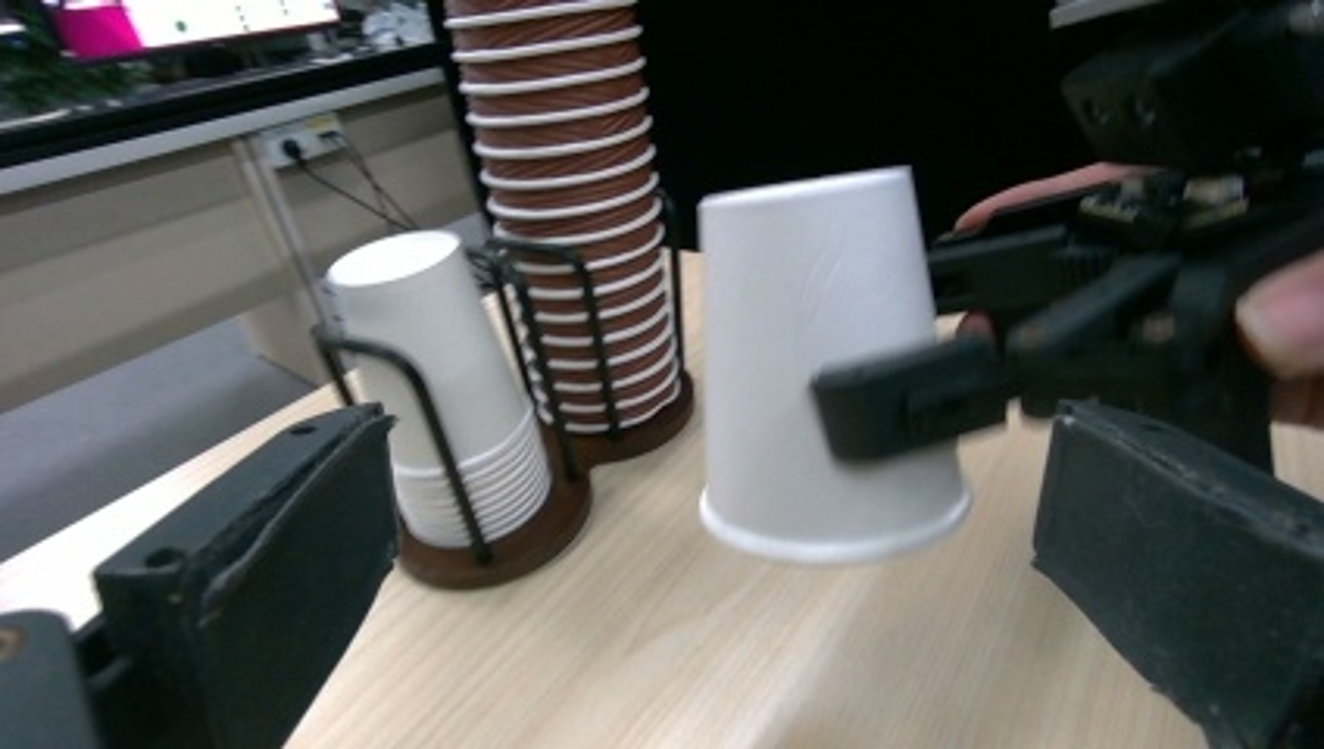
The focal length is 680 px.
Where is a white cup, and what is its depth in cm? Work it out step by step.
Location: (816, 273)
Endpoints: (782, 186), (844, 559)
Apparent span = √((844 - 782)² + (559 - 186)²) = 378 px
Actual span ≈ 9.1 cm
Depth = focal length · actual span / apparent span = 680 · 9.1 / 378 = 16.4 cm
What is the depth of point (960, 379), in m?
0.144
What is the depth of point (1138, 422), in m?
0.080
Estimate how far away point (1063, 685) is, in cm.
24.4
